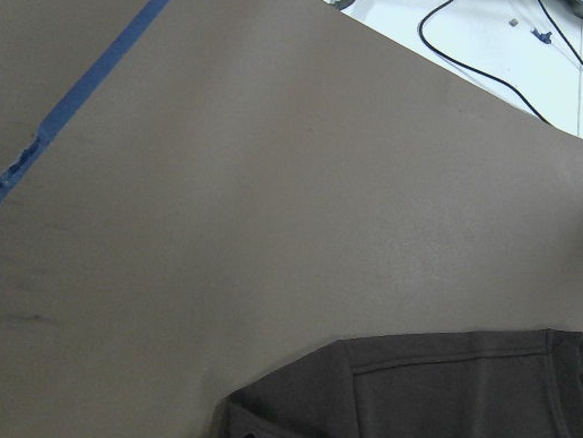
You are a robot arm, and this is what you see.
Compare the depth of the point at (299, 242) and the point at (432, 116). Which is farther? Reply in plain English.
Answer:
Looks like the point at (432, 116).
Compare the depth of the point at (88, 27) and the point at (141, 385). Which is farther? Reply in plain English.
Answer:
Looks like the point at (88, 27).
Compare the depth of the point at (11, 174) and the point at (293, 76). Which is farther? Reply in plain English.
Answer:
Looks like the point at (293, 76).
